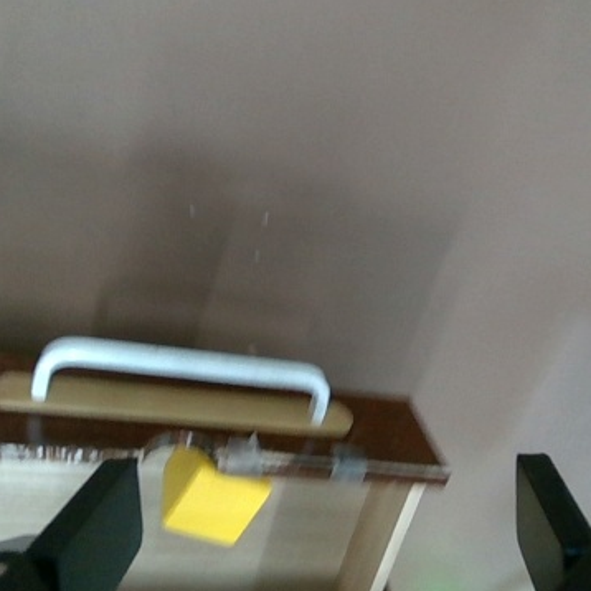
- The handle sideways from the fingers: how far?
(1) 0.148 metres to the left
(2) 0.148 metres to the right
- (1) 0.148 metres to the left
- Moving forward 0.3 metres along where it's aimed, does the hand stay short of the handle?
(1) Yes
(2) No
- (2) No
